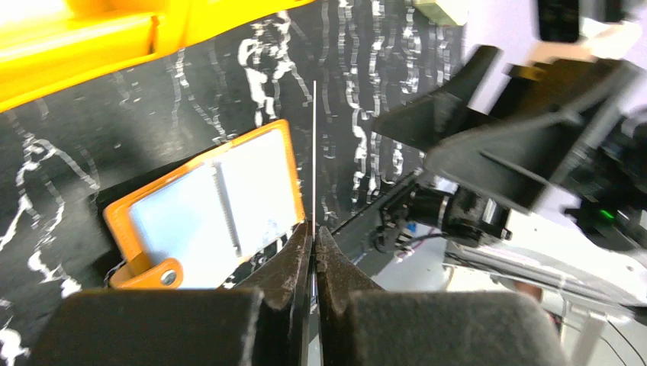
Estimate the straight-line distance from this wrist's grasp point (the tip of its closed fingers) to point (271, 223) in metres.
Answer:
0.149

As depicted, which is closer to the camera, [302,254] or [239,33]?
[302,254]

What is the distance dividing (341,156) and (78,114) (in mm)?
255

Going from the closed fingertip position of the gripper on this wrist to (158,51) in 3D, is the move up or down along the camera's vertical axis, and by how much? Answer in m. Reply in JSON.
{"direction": "up", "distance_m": 0.086}

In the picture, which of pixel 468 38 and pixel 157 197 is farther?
pixel 468 38

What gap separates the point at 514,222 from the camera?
45.1 cm

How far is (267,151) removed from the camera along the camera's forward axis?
0.270 m

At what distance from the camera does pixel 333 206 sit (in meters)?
0.384

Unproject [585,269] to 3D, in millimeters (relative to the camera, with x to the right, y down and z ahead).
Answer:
(350, 109, 426)

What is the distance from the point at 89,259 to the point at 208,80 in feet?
0.446

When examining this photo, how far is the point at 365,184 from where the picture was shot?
433 mm

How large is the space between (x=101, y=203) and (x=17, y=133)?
0.173 ft

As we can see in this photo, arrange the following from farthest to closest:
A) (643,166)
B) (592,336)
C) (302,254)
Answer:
(592,336) > (643,166) > (302,254)

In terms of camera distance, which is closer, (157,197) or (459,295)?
(459,295)

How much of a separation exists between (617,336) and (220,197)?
0.903m

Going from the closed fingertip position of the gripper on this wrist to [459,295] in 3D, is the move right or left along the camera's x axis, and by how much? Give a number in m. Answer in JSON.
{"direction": "right", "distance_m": 0.017}

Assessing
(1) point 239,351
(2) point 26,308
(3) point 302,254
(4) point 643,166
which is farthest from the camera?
(4) point 643,166

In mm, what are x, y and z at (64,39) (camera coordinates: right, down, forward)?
(-99, -58, 128)

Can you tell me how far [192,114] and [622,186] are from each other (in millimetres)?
340

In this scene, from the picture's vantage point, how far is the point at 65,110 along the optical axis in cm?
16.9

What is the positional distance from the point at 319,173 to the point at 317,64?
0.109 metres

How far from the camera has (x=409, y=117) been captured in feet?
0.883

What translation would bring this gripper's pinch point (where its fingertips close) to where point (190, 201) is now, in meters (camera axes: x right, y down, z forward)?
(-0.084, -0.007, 0.073)

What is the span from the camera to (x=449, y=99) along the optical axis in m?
0.271

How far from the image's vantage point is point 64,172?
17.4 centimetres

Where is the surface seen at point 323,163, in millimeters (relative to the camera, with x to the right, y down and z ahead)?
(6, -24, 352)

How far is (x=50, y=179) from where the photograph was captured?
0.557 feet
